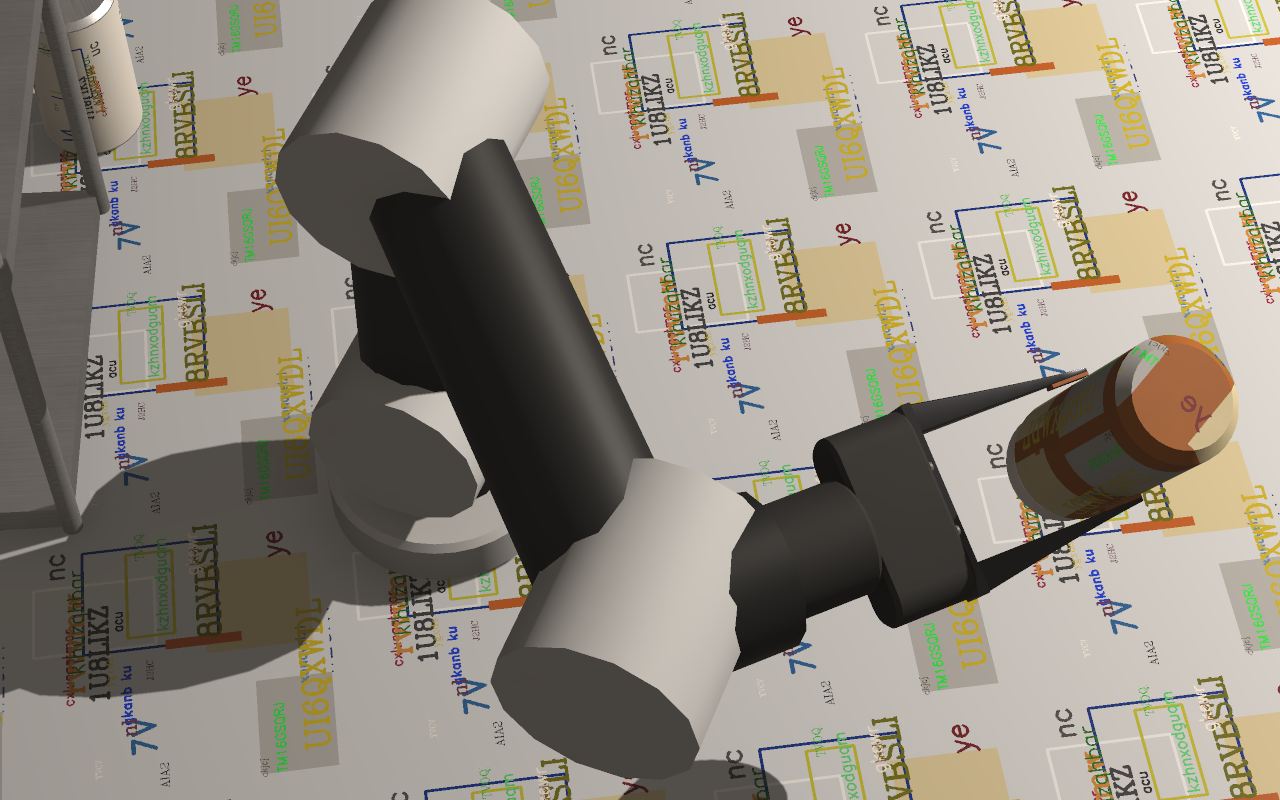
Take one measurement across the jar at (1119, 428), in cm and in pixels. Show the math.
True size ≈ 6.3 cm
Opposite edges: (1092, 373), (1149, 488)
Size in the image = √((1149 − 1092)² + (488 − 373)²) = 128 px
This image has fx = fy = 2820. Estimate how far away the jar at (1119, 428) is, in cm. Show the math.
Distance = focal length × true size / size in the image = 2820 × 6.3 / 128 = 138.8 cm
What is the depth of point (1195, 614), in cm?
165.2
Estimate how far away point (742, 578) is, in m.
1.32
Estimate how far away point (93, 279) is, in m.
1.82
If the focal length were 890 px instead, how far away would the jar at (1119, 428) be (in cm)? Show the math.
Distance = focal length × true size / size in the image = 890 × 6.3 / 128 = 43.8 cm
